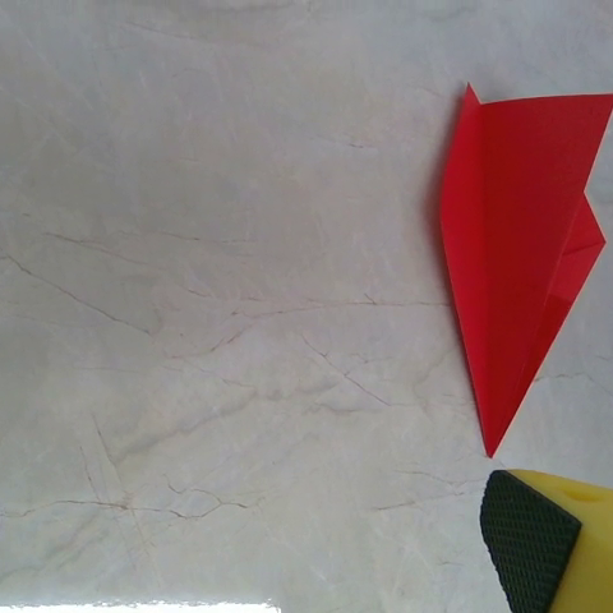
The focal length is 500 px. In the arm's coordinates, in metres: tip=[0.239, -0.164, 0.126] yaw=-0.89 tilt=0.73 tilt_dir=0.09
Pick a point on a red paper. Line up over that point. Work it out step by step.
Red paper: pixel (525, 242)
Going straight down, the gripper lands at: (106, 436)
Gap right in the image ~ 0.212 m
Gap up in the image ~ 0.091 m
Image right, in the arm's axes = (cos(yaw), sin(yaw)) = (cos(-0.89), sin(-0.89)) = (0.629, -0.777)
Image up, in the arm's axes = (-sin(yaw), cos(yaw)) = (0.777, 0.629)
Move = gap right * image right + gap up * image up = 0.212 * (0.629, -0.777) + 0.091 * (0.777, 0.629) = (0.204, -0.107) m
Target = tip + move = (0.239, -0.164) + (0.204, -0.107) = (0.443, -0.271) m
Length of the move = sqrt(0.204**2 + (-0.107)**2) = 0.230 m
Lined up before the move (within 0.02 m)? 0.230 >= 0.02, so no
